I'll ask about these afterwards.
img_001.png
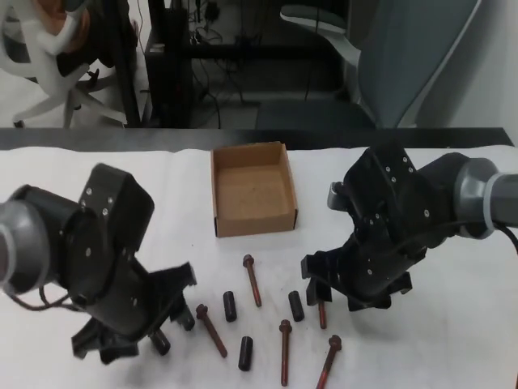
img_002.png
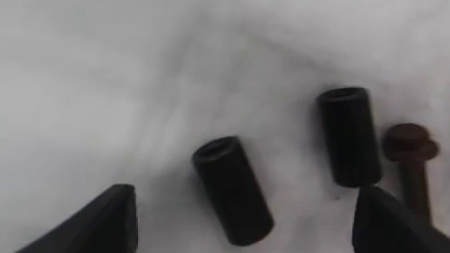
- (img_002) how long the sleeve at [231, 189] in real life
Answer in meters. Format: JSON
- {"answer_m": 0.037}
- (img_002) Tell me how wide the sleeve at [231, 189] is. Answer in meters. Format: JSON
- {"answer_m": 0.018}
